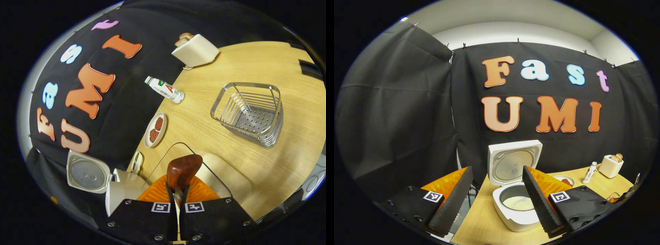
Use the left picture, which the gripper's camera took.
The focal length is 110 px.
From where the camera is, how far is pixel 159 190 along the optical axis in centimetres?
8.8

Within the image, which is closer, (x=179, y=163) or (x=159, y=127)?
(x=179, y=163)

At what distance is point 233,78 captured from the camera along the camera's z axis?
258 millimetres

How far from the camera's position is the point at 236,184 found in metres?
0.133

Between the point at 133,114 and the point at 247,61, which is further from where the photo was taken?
the point at 133,114

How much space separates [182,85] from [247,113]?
43.1 centimetres

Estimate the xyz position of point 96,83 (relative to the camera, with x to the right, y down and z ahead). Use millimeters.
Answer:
(-467, -297, 596)

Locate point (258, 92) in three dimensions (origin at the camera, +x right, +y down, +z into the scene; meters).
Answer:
(0.221, -0.085, 0.170)

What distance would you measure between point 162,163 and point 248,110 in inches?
14.48

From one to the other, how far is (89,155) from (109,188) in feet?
2.545

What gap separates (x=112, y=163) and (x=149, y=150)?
572mm

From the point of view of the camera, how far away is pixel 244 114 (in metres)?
0.185

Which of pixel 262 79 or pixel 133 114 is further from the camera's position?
pixel 133 114

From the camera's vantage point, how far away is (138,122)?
0.804 meters

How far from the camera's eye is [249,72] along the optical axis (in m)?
0.205

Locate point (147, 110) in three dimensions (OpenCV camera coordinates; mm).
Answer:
(-117, -100, 787)

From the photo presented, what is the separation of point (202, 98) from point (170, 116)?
20.0 centimetres

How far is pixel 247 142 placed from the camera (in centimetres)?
16.5

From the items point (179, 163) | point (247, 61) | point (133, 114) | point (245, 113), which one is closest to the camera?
point (179, 163)

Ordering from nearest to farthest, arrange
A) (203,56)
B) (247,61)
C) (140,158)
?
(247,61), (203,56), (140,158)

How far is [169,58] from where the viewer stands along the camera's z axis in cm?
68.2

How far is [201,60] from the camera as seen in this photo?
38.6 centimetres

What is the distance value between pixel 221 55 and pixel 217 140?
423 millimetres
